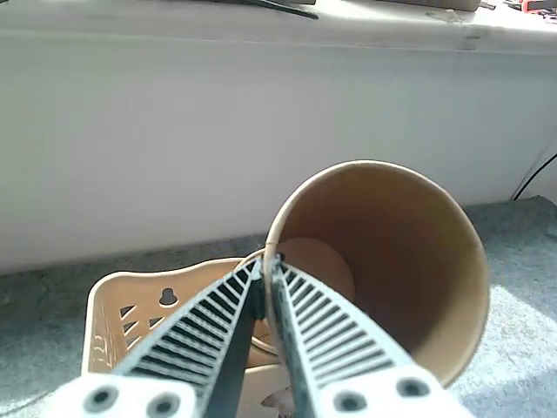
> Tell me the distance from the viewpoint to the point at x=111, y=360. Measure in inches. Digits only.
9.0
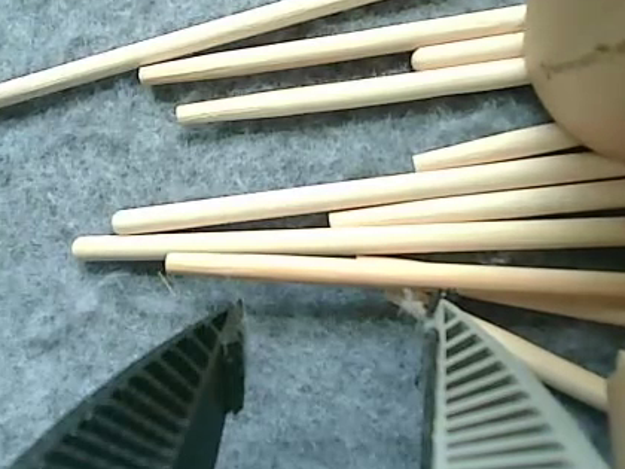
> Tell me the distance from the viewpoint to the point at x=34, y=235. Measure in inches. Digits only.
6.1
